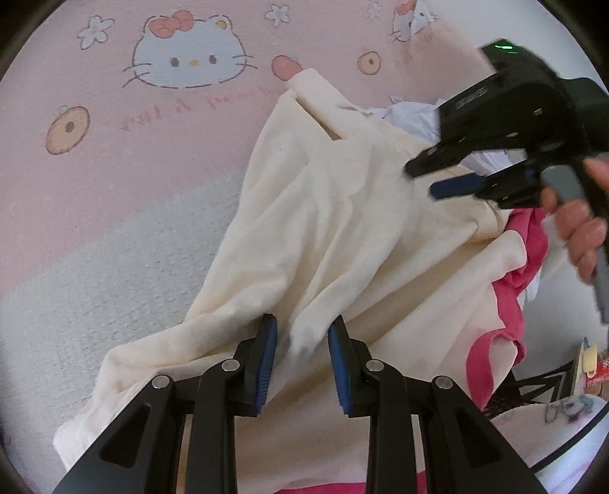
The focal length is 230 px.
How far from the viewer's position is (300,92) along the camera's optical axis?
0.25m

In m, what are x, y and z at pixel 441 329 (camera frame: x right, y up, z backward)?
(0.110, -0.058, -0.155)

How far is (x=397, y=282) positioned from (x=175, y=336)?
142 millimetres

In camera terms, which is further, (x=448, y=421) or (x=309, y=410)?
(x=309, y=410)

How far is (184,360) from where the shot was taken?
100 mm

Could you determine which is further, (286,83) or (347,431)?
(286,83)

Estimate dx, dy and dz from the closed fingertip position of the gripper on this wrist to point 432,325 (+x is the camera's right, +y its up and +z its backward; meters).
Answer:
(0.098, -0.018, -0.022)

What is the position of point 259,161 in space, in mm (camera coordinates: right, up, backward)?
(-37, 83, -191)

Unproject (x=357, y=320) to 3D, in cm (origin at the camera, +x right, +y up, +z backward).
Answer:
(3.6, -4.3, -14.9)

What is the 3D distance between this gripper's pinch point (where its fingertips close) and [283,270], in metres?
0.03

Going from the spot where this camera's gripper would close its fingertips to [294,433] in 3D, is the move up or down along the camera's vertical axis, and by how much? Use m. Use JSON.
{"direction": "down", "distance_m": 0.066}

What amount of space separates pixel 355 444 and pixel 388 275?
0.12 m

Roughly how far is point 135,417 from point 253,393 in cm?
4.2

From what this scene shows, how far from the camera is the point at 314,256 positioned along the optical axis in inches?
5.65

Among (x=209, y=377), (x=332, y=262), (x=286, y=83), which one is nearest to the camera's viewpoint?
(x=209, y=377)

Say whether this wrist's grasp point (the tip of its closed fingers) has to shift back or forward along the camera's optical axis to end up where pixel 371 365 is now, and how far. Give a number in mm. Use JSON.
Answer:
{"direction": "back", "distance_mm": 53}

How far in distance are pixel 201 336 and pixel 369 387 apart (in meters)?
0.08

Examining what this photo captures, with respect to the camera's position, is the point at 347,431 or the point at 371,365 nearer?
the point at 371,365

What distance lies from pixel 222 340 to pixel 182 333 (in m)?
0.02

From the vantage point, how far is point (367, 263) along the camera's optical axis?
0.14 meters

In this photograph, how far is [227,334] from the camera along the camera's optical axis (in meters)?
0.11

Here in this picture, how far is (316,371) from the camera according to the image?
0.12m

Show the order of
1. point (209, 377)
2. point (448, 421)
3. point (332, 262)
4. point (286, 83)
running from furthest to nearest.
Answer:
1. point (286, 83)
2. point (332, 262)
3. point (209, 377)
4. point (448, 421)

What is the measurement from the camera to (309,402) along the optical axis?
0.12 m

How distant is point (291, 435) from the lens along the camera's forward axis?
0.341ft

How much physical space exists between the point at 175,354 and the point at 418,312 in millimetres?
157

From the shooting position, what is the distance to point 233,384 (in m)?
0.07
